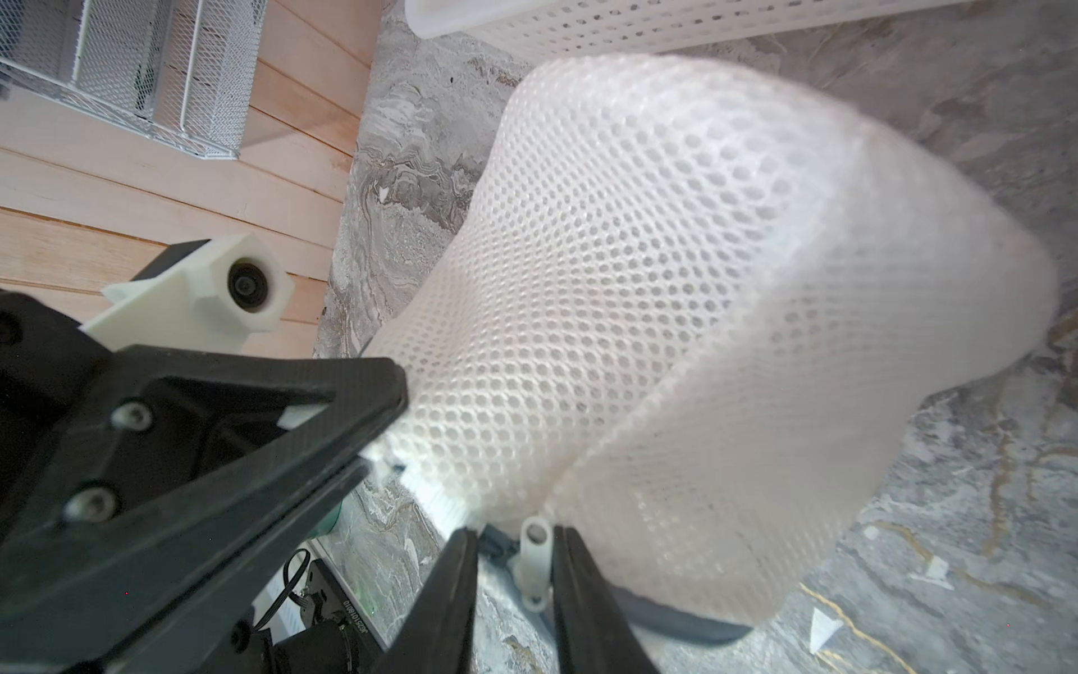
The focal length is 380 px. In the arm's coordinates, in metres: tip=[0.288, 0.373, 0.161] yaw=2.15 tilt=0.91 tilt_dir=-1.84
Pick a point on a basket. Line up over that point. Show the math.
Basket: at (540, 31)
Spot straight below the gripper: (519, 547)
Offset right in the image ~ -0.053 m (measured parallel to the ground, though from here the point appears right of the landing spot)
Offset up in the image ~ 0.244 m
Image right, in the arm's axes = (cos(yaw), sin(yaw)) = (cos(2.15), sin(2.15)) = (-0.547, 0.837)
Image up, in the arm's axes = (-sin(yaw), cos(yaw)) = (-0.837, -0.547)
Move = offset right * image right + offset up * image up = -0.053 * (-0.547, 0.837) + 0.244 * (-0.837, -0.547) = (-0.175, -0.178) m
Goal = tip + move = (0.288, 0.373) + (-0.175, -0.178) = (0.113, 0.195) m
Distance to move = sqrt((-0.175)**2 + (-0.178)**2) = 0.250 m
Lined up before the move (within 0.02 m)? 0.250 >= 0.02, so no
